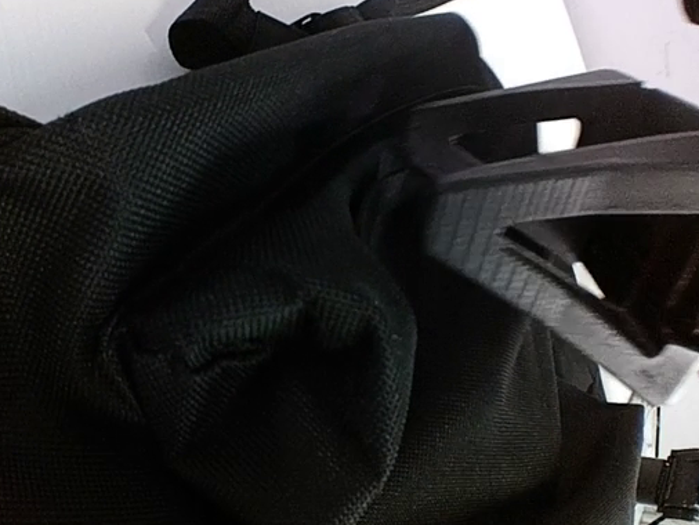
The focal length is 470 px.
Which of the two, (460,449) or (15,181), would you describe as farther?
(460,449)

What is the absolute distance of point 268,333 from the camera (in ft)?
0.284

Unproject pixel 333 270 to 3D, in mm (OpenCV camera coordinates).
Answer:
(-3, 2, 93)

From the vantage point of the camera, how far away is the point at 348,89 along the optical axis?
12.0 cm

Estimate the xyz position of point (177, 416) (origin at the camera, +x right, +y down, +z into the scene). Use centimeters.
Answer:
(-3.2, 2.9, 8.1)

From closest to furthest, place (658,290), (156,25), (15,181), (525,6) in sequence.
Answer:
(15,181)
(658,290)
(156,25)
(525,6)

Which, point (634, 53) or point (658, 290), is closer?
point (658, 290)

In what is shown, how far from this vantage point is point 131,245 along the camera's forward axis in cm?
8.2

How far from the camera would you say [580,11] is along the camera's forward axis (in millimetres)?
520

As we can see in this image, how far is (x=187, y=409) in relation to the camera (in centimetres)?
8.1

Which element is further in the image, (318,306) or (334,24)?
(334,24)

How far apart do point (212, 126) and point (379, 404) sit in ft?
0.208

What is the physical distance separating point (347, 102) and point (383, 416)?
0.080m

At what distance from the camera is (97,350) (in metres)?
0.081

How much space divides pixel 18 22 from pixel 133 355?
0.148 m

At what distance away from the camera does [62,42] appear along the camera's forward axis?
5.71 inches

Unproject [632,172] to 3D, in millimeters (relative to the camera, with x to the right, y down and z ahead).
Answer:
(58, -19, 84)

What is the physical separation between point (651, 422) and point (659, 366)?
26.48 inches

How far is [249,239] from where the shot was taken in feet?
0.320

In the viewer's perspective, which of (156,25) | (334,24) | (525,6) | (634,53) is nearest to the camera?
(156,25)

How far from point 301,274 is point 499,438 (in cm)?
7.6

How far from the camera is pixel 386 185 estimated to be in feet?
0.397

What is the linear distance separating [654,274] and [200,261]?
0.108 m
